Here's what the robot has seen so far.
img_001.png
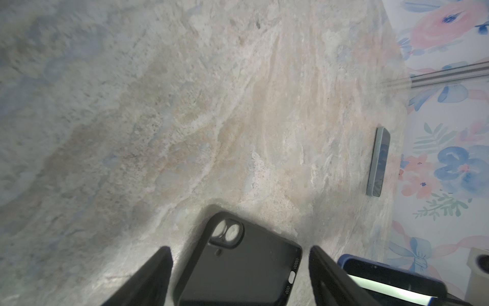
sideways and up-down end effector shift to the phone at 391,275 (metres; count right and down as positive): (0.172, 0.109)
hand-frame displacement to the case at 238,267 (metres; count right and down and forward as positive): (0.000, 0.072, 0.040)
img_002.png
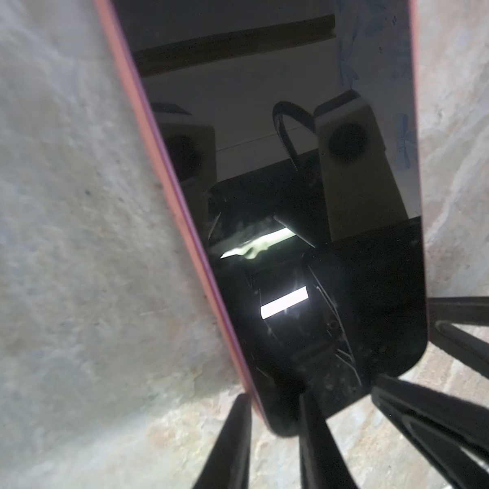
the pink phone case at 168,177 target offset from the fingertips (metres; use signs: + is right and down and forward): (-0.025, -0.073, 0.006)
